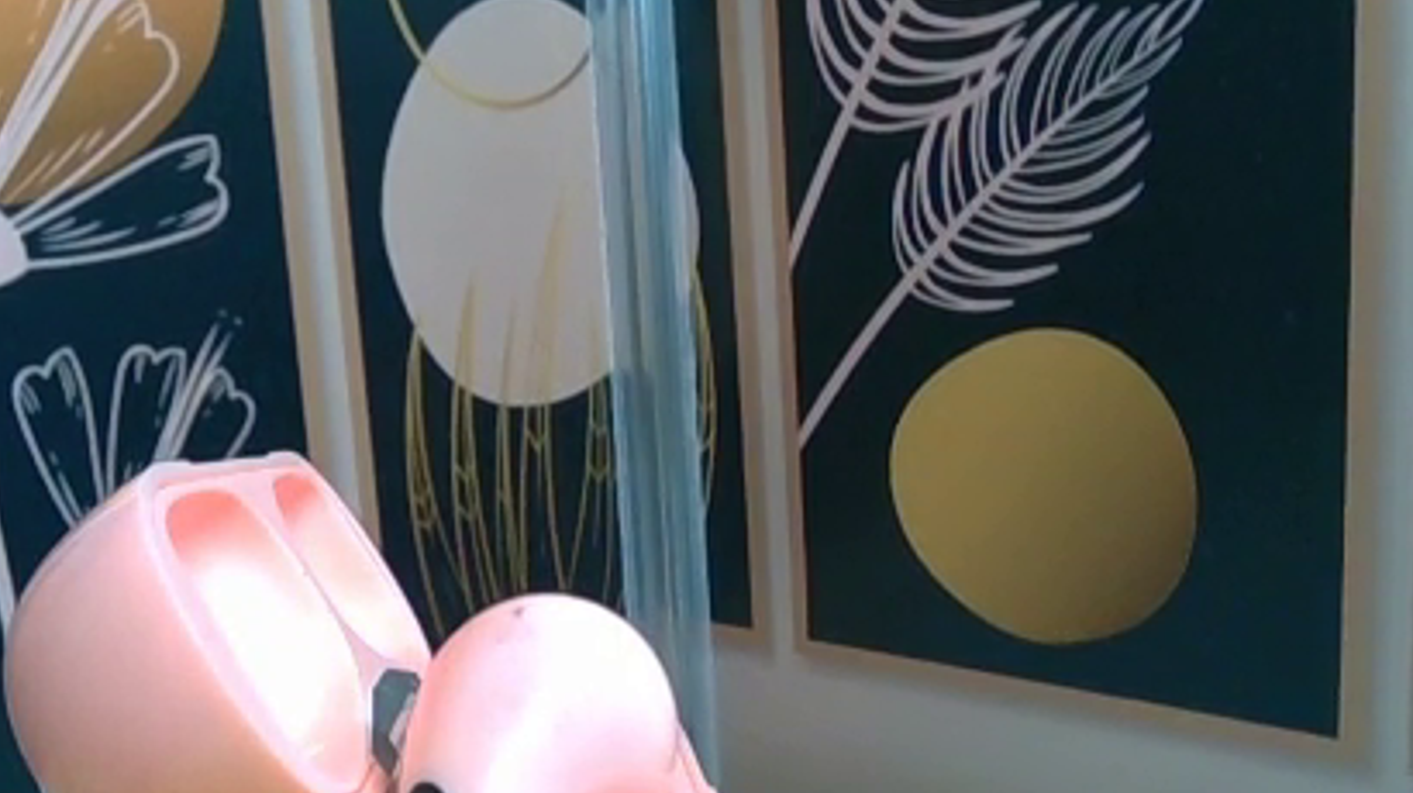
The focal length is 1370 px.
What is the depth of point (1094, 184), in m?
0.711
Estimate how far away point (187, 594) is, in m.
0.072
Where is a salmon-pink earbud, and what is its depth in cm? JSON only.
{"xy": [539, 749], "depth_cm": 7.0}
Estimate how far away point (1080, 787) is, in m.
0.777
